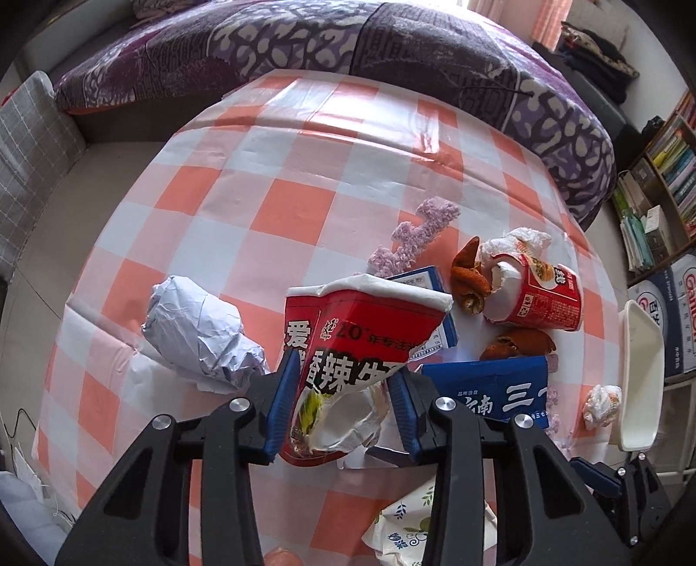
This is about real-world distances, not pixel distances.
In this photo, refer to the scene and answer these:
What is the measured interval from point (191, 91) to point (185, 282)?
53.0 cm

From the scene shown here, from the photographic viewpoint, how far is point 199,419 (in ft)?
0.24

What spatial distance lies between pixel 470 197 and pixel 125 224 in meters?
0.34

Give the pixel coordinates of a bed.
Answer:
(392, 44)

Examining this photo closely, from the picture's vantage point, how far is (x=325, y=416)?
0.321 feet

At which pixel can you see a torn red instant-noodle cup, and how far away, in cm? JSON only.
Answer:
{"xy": [348, 348], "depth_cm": 9.5}

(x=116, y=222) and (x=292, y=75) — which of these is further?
(x=292, y=75)

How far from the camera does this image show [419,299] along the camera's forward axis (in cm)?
9.0

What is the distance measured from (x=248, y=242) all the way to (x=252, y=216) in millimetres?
24

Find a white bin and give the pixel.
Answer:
(642, 370)

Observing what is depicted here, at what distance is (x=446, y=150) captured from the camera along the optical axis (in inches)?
9.66

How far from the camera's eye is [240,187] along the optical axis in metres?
0.21

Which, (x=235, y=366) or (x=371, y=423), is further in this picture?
(x=235, y=366)

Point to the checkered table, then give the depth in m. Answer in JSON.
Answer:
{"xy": [270, 209], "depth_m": 0.207}

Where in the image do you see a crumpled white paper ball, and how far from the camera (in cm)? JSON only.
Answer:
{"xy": [200, 340], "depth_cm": 12.5}

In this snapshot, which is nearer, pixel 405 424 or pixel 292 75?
pixel 405 424

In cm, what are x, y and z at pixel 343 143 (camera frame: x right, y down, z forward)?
(0.1, -14.0, 23.2)

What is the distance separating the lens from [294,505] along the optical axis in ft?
0.44

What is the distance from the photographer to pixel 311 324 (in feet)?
0.38

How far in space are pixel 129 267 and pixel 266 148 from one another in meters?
0.17

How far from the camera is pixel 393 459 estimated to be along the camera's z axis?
143 mm

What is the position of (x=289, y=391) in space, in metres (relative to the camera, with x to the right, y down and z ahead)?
(-0.020, 0.039, 0.095)
